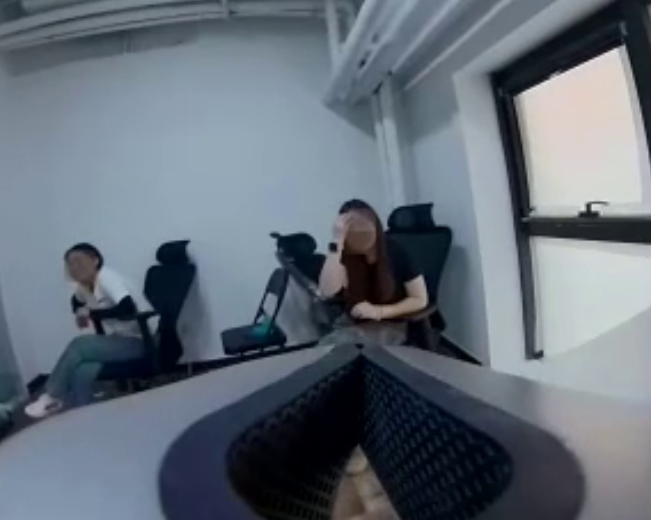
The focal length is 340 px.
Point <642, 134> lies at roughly 37.2 inches from the camera.
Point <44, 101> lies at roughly 83.8 inches from the camera.
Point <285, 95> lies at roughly 98.8 inches from the camera.
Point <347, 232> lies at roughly 61.9 inches from the camera.
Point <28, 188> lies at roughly 86.1 inches from the camera.
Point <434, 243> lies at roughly 77.4 inches from the camera.
